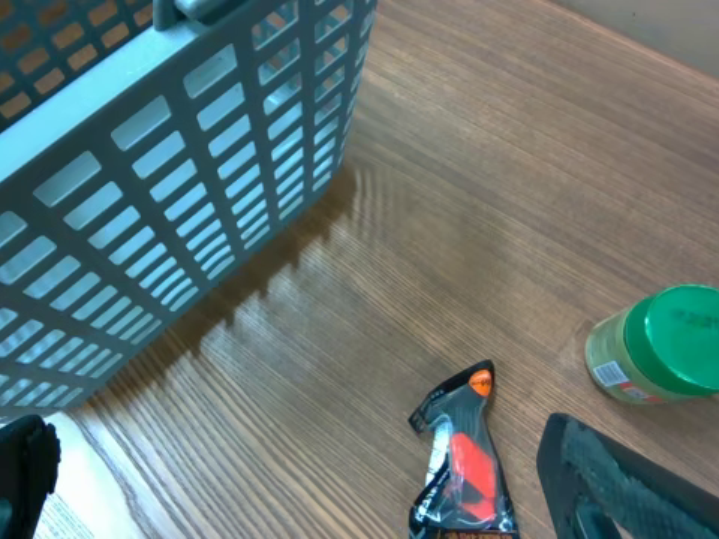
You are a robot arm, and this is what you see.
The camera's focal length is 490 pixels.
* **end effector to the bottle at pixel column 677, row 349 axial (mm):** 168
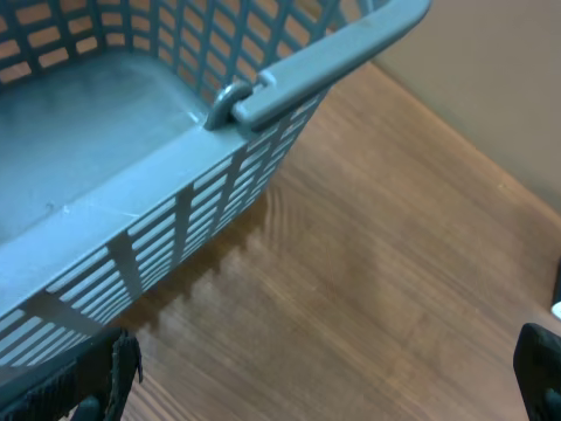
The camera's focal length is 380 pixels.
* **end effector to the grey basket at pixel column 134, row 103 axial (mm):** 335
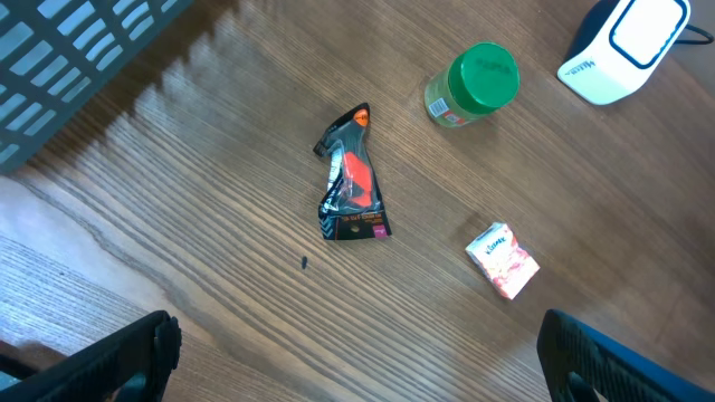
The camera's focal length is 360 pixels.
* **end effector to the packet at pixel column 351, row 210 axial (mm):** 262
